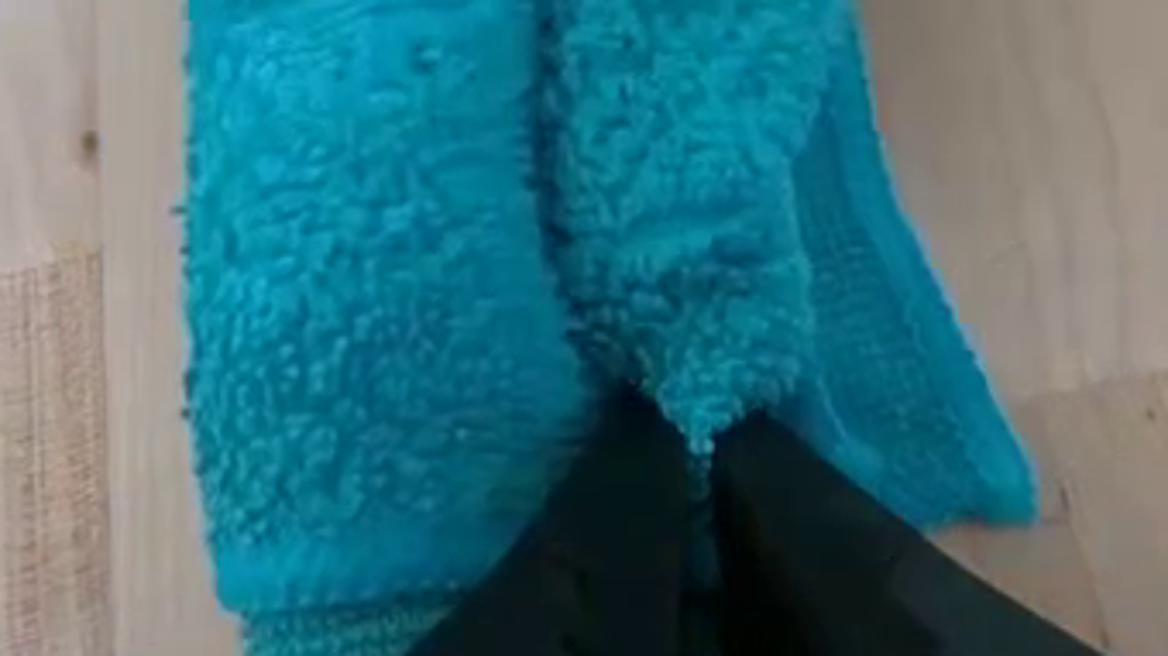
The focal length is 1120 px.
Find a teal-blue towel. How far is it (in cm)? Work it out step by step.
Pixel: (544, 200)
Opposite edges: (192, 181), (854, 24)
Span in pixels = √((854 - 192)² + (181 - 24)²) = 680 px
Actual span ≈ 6.3 cm
Depth = focal length · actual span / span in pixels = 1120 · 6.3 / 680 = 10.4 cm
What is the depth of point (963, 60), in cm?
11.6
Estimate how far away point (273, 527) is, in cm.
9.4
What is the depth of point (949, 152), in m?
0.11
